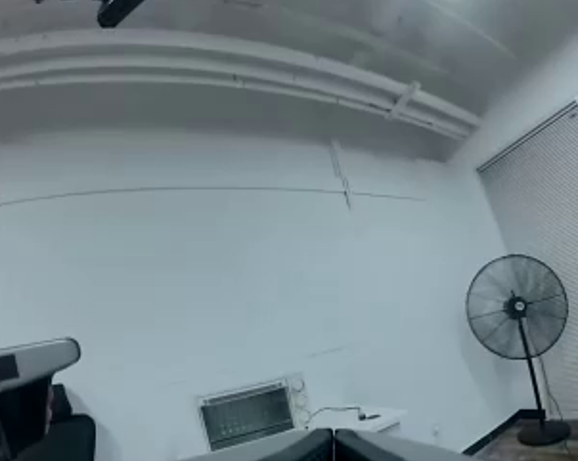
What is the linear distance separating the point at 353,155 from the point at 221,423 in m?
2.087

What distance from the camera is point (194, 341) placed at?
1373 mm

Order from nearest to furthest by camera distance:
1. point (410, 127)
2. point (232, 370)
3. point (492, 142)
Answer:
1. point (232, 370)
2. point (492, 142)
3. point (410, 127)

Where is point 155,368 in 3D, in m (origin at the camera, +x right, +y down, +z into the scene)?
(-0.667, 0.636, 1.264)

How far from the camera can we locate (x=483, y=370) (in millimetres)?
1773

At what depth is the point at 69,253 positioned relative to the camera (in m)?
1.392

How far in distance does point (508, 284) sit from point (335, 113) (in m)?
2.008

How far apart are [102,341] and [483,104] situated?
11.026ft

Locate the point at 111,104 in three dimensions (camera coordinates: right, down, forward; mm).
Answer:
(-1242, -912, 1914)

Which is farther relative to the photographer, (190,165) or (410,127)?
(410,127)

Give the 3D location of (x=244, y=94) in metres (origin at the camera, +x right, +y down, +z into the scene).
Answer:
(-0.368, -1.076, 2.288)

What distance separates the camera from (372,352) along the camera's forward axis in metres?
1.600

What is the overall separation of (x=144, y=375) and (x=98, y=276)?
21.90 inches

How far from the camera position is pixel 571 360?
55.16 inches

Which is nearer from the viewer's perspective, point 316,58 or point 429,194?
point 316,58

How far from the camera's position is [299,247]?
179.0 cm

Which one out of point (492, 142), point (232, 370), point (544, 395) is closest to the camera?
point (232, 370)

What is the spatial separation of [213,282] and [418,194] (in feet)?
6.028

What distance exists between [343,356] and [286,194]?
1100 millimetres

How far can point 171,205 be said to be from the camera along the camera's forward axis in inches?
66.05

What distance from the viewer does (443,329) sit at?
1827 millimetres

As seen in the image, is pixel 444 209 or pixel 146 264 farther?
pixel 444 209

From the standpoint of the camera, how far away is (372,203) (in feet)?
7.042
